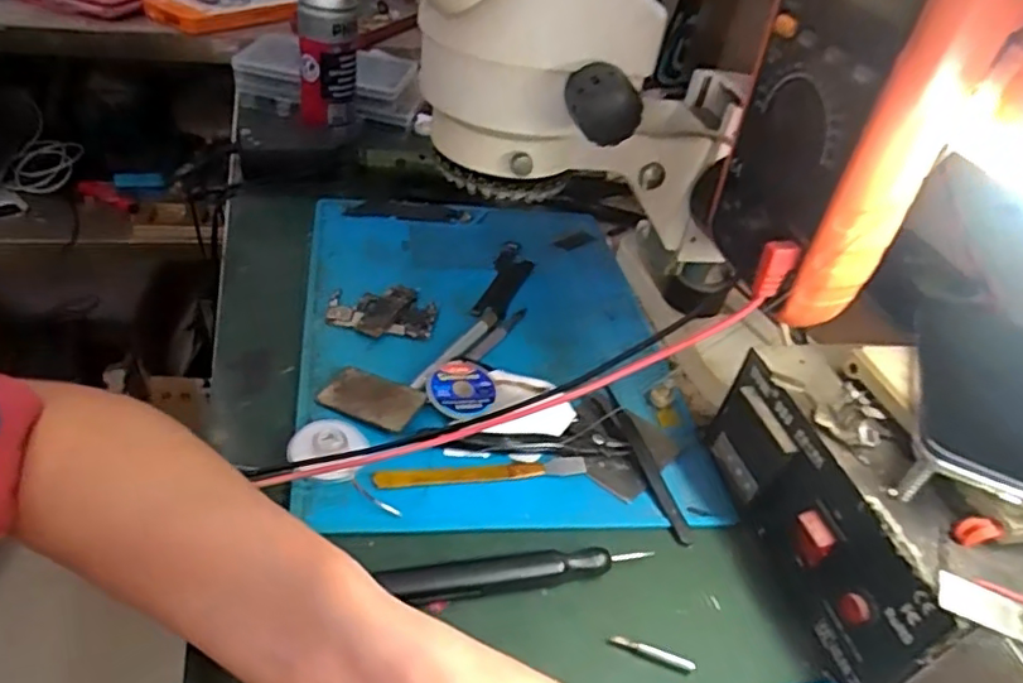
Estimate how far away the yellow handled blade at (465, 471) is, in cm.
40.2
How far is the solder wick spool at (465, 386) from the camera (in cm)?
43.8
